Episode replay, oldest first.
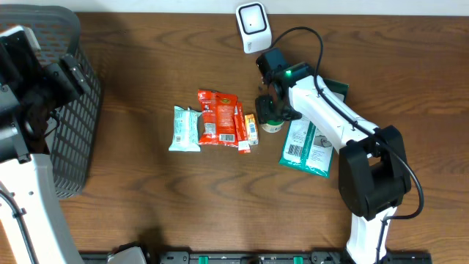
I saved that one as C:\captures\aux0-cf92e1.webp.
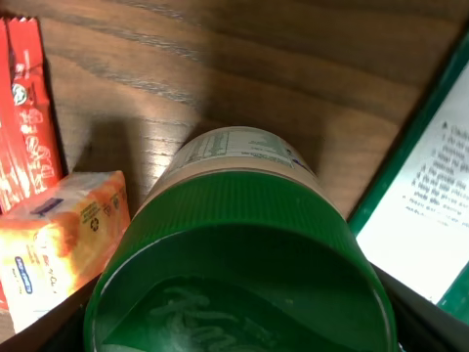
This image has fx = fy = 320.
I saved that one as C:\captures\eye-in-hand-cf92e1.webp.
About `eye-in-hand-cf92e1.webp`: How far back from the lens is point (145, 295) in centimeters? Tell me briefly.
Roughly 6.3 cm from the viewpoint.

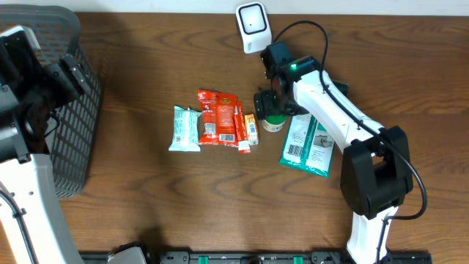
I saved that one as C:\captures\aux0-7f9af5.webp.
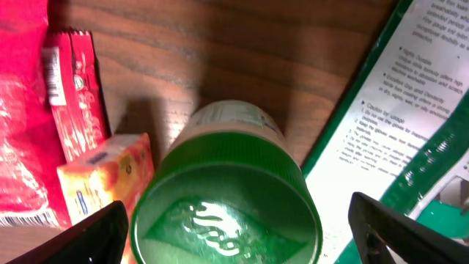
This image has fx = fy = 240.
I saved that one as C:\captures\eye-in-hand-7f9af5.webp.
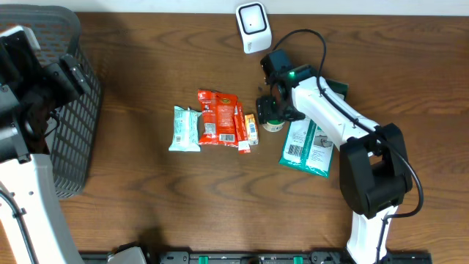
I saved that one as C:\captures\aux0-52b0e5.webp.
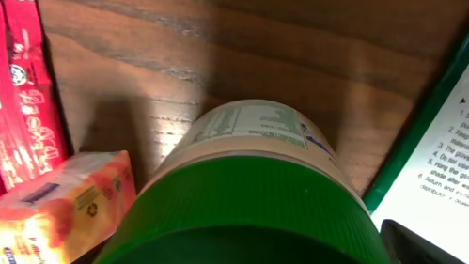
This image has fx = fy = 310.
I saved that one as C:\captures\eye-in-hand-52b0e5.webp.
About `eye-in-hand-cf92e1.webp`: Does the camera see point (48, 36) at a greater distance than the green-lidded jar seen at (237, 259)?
Yes

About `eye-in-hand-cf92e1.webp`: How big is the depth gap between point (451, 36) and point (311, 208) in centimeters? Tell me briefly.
Looks like 5.3 cm.

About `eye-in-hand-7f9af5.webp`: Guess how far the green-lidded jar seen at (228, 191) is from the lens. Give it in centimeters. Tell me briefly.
About 7.4 cm.

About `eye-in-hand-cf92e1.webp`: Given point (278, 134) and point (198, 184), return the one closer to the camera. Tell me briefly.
Point (198, 184) sits closer.

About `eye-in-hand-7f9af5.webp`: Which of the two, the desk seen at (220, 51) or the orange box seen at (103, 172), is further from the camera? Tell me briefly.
The desk, I'd say.

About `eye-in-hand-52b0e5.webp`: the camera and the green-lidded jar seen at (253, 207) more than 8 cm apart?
No

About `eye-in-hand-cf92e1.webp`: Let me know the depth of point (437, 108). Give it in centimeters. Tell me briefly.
Its depth is about 12.4 cm.

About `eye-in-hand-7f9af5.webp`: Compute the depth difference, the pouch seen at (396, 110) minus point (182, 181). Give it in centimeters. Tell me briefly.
My estimate is 6.4 cm.

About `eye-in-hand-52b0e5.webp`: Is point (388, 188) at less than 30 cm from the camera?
Yes

